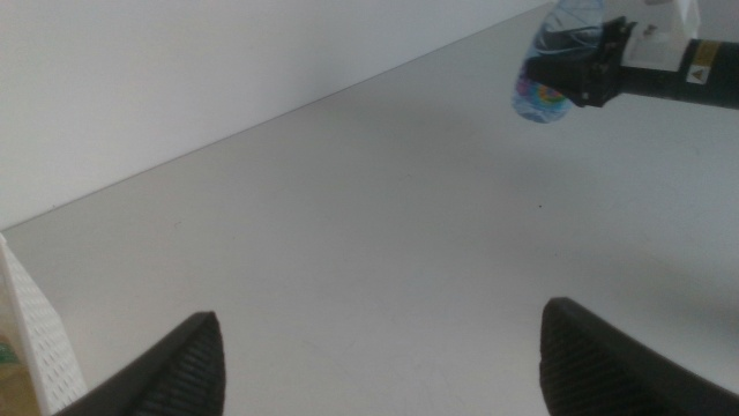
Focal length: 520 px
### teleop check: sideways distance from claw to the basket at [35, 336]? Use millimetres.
Around 250 millimetres to the left.

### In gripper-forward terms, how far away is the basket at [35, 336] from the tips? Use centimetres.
22.7 centimetres along the approach axis.

